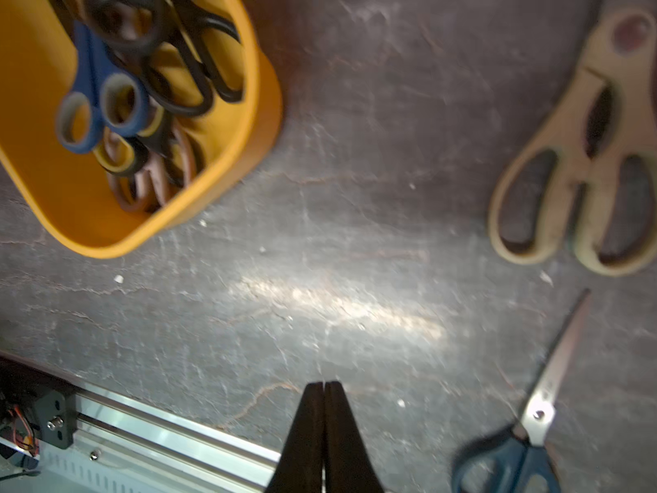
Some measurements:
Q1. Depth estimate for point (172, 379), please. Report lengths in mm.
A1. 250 millimetres

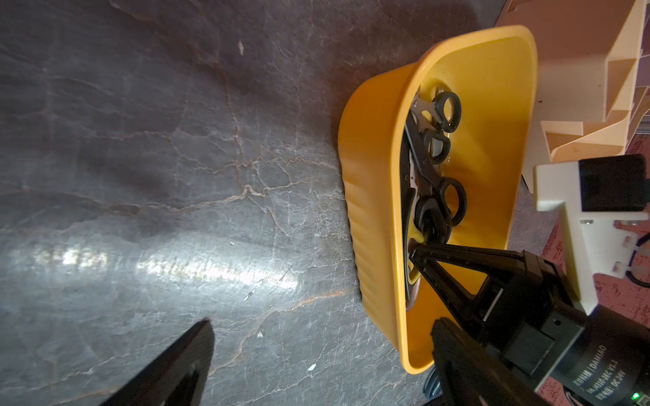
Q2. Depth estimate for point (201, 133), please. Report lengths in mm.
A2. 121 millimetres

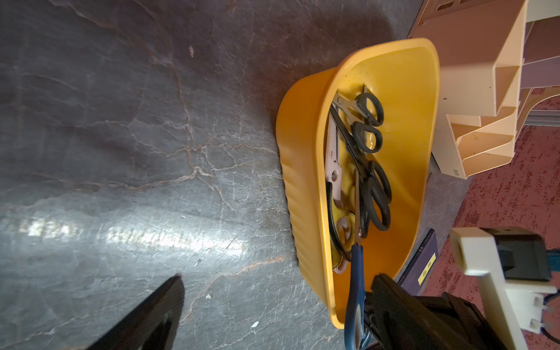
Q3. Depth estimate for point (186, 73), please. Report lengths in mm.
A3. 124 millimetres

